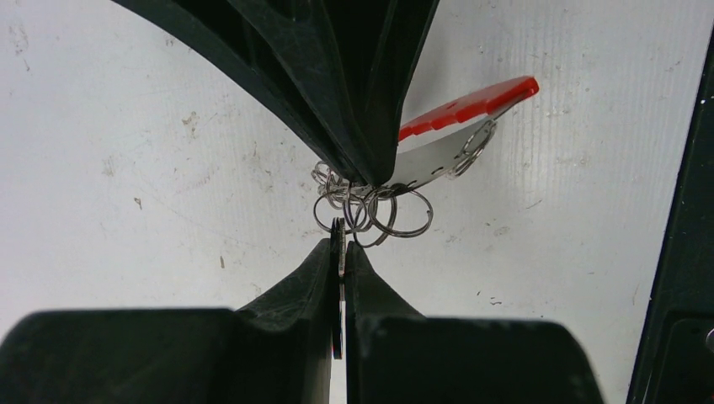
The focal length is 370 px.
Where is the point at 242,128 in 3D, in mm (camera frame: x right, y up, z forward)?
(-88, 61, 284)

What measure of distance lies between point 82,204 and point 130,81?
5.29 inches

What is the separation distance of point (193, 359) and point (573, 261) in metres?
0.297

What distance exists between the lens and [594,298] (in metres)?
0.274

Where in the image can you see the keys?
[339, 225]

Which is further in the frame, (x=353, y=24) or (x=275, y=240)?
(x=275, y=240)

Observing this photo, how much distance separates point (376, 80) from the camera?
0.099 m

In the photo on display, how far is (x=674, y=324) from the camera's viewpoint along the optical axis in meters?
0.266

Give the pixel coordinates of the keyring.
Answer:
(433, 155)

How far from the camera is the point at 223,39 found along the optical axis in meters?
0.083

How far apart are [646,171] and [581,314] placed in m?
0.116

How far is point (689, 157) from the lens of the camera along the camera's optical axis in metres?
0.232

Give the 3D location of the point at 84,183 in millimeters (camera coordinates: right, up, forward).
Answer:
(-247, 21, 329)

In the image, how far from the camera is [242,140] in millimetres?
287

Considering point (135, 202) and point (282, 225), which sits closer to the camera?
point (282, 225)

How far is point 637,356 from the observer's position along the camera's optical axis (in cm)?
28.3

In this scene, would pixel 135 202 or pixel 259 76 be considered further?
pixel 135 202

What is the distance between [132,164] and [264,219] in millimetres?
126

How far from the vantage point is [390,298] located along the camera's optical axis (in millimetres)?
88
